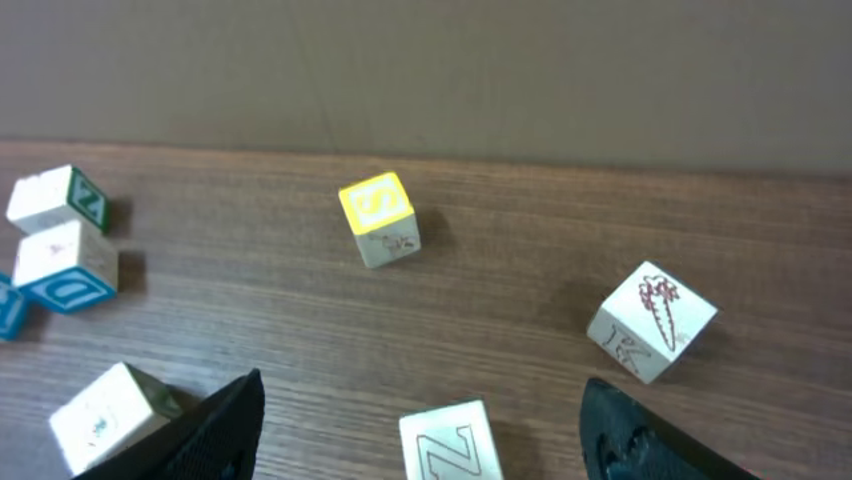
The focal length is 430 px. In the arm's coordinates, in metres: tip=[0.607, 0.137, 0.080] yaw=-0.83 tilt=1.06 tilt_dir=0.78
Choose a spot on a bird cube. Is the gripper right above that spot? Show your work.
Bird cube: at (652, 315)
Going straight down, the gripper lands at: (434, 448)
Offset right in the image ≈ 0.082 m
Offset up in the image ≈ 0.043 m
Image right, in the arm's axes = (cos(yaw), sin(yaw)) = (cos(-0.83), sin(-0.83)) = (0.675, -0.738)
Image up, in the arm's axes = (-sin(yaw), cos(yaw)) = (0.738, 0.675)
Move = offset right * image right + offset up * image up = 0.082 * (0.675, -0.738) + 0.043 * (0.738, 0.675) = (0.087, -0.031) m
New position = tip + move = (0.607, 0.137) + (0.087, -0.031) = (0.694, 0.106) m
Length of the move = sqrt(0.087^2 + (-0.031)^2) = 0.092 m
Lined up (within 0.02 m)? 0.092 >= 0.02, so no
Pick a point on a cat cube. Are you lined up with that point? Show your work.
Cat cube: at (67, 264)
Going straight down, the gripper lands at: (434, 448)
Offset right in the image ≈ -0.173 m
Offset up in the image ≈ 0.080 m
Image right, in the arm's axes = (cos(yaw), sin(yaw)) = (cos(-0.83), sin(-0.83)) = (0.675, -0.738)
Image up, in the arm's axes = (-sin(yaw), cos(yaw)) = (0.738, 0.675)
Move = offset right * image right + offset up * image up = -0.173 * (0.675, -0.738) + 0.080 * (0.738, 0.675) = (-0.058, 0.182) m
New position = tip + move = (0.607, 0.137) + (-0.058, 0.182) = (0.549, 0.319) m
Length of the move = sqrt((-0.058)^2 + 0.182^2) = 0.191 m
Lined up (within 0.02 m)? 0.191 >= 0.02, so no
